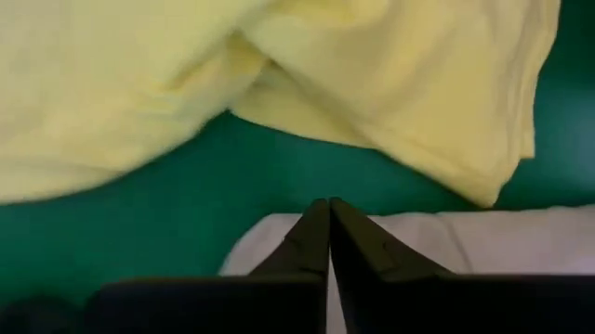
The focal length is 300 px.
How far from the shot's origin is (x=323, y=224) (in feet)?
0.27

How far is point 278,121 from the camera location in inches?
6.02

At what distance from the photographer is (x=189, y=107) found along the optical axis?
0.406 feet

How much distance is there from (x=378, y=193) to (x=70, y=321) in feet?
0.54

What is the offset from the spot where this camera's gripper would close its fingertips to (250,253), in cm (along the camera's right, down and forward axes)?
(-3.3, 2.3, 3.8)

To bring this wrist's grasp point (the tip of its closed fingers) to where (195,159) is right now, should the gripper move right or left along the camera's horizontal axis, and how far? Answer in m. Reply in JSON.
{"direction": "left", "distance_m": 0.061}

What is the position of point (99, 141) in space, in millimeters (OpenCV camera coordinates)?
(-85, -11, 128)

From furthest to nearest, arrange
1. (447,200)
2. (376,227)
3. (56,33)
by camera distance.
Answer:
(447,200)
(56,33)
(376,227)

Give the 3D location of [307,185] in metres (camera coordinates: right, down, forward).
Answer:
(0.005, 0.009, 0.162)

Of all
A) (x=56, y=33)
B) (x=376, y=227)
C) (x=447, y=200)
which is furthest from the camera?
(x=447, y=200)

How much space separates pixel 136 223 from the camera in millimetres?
149

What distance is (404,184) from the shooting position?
172mm

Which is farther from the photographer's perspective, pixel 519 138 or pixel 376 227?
pixel 519 138

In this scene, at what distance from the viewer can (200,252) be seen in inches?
6.15

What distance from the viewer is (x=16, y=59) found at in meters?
0.13

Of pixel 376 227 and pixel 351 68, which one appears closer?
pixel 376 227

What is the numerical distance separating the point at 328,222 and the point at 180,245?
100mm

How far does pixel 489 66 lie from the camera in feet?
0.51

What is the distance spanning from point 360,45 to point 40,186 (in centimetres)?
15.2

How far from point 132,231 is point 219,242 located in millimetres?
43

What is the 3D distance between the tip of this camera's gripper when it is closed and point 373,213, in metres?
0.07

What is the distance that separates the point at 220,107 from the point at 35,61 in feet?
0.27

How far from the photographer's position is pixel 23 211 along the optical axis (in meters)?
0.14

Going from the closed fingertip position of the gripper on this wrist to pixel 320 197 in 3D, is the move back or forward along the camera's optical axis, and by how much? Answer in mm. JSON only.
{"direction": "forward", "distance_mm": 55}

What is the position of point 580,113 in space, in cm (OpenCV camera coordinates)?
(17.9, -3.5, 18.8)

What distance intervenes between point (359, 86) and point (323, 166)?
0.153 feet

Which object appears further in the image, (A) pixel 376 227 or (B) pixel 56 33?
(B) pixel 56 33
